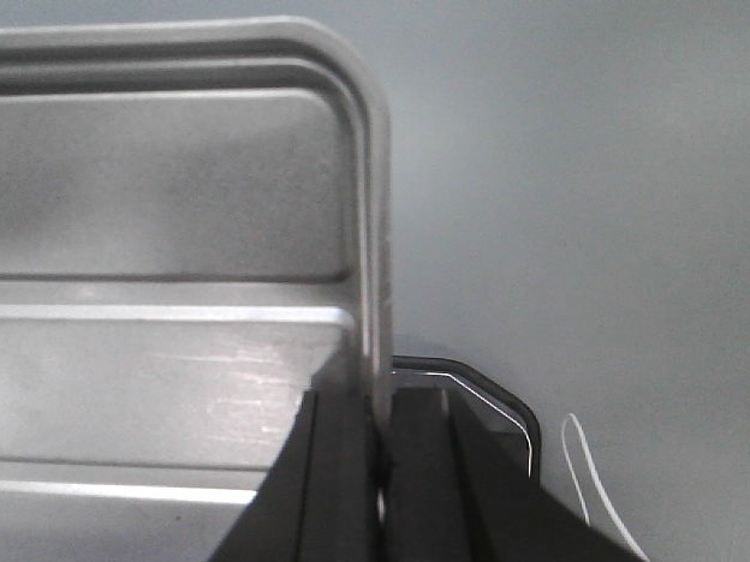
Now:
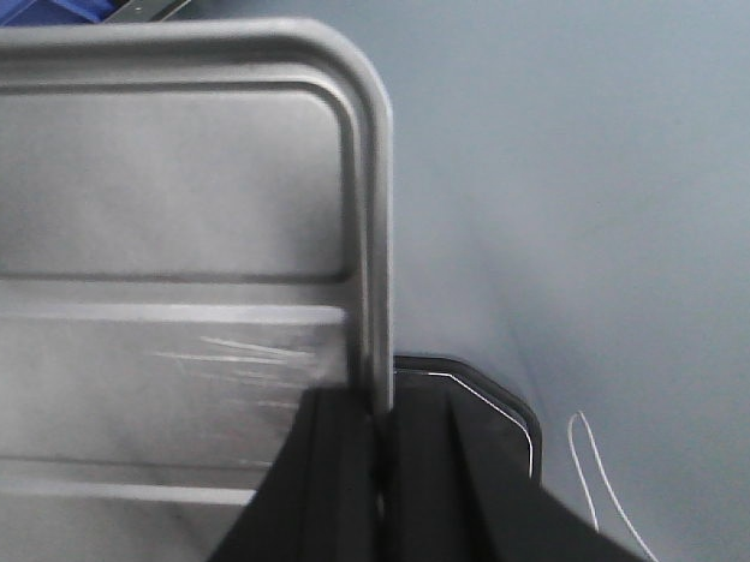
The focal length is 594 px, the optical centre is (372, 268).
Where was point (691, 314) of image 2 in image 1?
[691, 313]
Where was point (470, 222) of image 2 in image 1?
[470, 222]
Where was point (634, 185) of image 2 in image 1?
[633, 185]
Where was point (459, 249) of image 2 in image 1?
[459, 249]
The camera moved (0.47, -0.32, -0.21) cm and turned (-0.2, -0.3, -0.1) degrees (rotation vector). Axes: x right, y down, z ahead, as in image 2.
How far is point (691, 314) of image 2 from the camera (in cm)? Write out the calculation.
In image 1: (691, 313)
Lens distortion: small
Without the rotation = (691, 313) rotated by (0.2, 0.3, 0.1) degrees = (695, 312)
Shift in x = 695 - 691 = 4 px, too small to triangulate
Depth: about 91.5 cm
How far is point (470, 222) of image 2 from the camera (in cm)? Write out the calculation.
In image 1: (470, 222)
Lens distortion: small
Without the rotation = (470, 222) rotated by (0.2, 0.3, 0.1) degrees = (473, 220)
Shift in x = 473 - 470 = 3 px, too small to triangulate
Depth: about 99.0 cm
